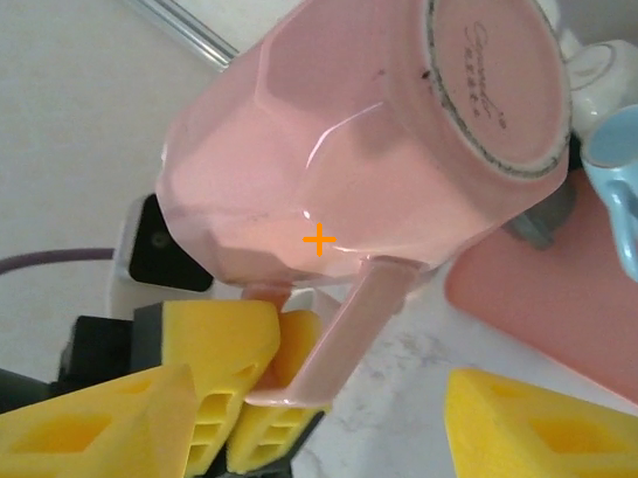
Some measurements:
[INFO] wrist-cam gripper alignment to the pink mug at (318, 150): 0.00 m to the left, 0.05 m up.
